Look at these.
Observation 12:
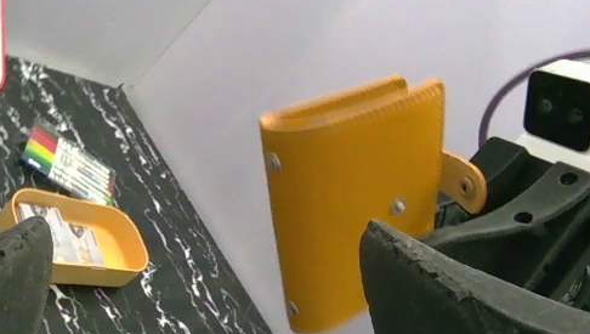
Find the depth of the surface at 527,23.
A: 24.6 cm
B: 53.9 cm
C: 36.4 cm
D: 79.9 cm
D
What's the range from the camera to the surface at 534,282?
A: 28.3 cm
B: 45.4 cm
A
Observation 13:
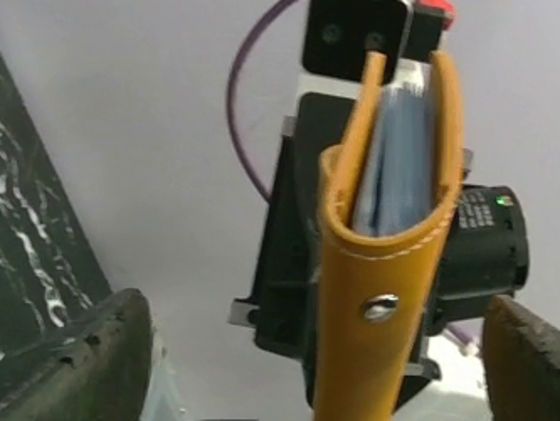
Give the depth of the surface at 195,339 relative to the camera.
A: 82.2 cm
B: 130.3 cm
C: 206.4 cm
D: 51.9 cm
A
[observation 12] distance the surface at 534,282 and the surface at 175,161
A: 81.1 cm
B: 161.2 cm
A
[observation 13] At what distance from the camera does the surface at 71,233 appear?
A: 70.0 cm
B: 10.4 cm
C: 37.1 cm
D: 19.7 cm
A
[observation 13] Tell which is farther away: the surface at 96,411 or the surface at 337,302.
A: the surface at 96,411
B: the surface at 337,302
B
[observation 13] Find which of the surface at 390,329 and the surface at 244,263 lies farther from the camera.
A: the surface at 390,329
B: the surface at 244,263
B
